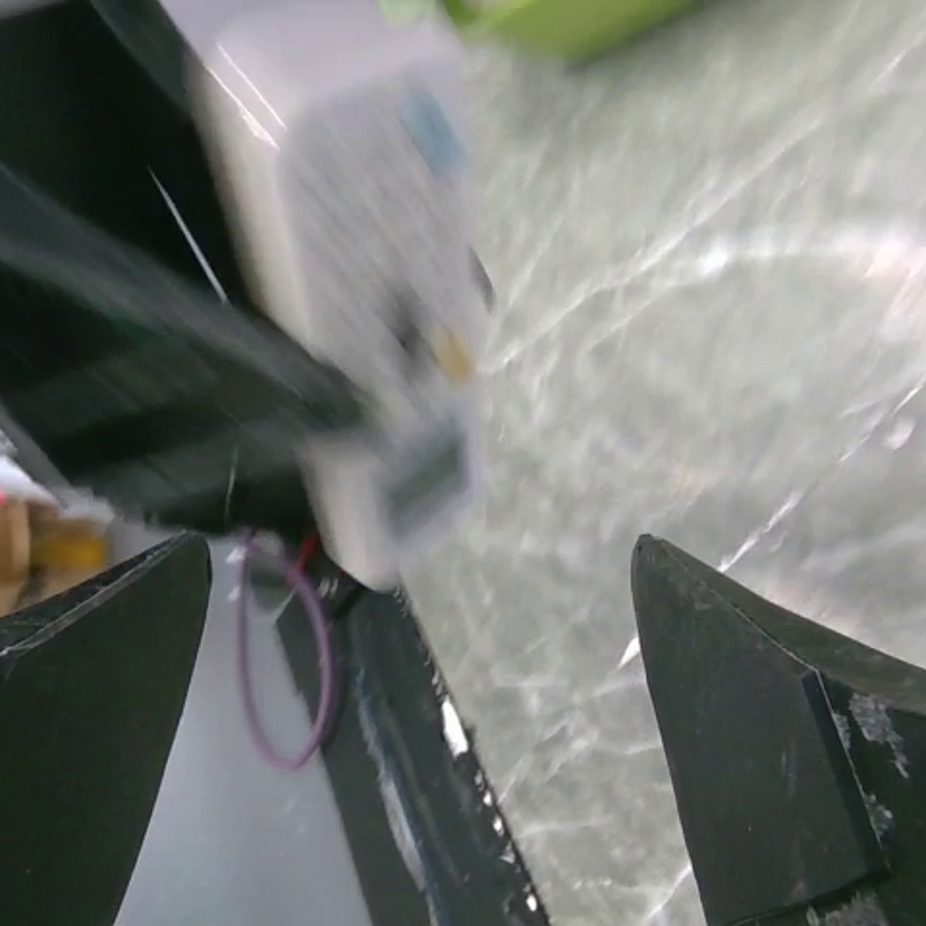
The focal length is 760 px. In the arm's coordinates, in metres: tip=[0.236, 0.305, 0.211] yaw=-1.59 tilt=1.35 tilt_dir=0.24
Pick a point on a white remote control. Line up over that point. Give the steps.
White remote control: at (328, 101)
Spot straight below the gripper: (866, 641)
Offset right in the image ≈ 0.031 m, ignoring height (the point only appears left of the landing spot because of the viewpoint)
Offset up in the image ≈ 0.062 m
Image right, in the arm's axes = (cos(yaw), sin(yaw)) = (cos(-1.59), sin(-1.59)) = (-0.019, -1.000)
Image up, in the arm's axes = (-sin(yaw), cos(yaw)) = (1.000, -0.019)
Move = offset right × image right + offset up × image up = 0.031 × (-0.019, -1.000) + 0.062 × (1.000, -0.019) = (0.061, -0.032) m
New position = tip + move = (0.236, 0.305) + (0.061, -0.032) = (0.297, 0.273) m
Distance to move = √(0.061² + (-0.032)²) = 0.069 m
Lined up before the move (within 0.02 m)? 0.069 ≥ 0.02, so no
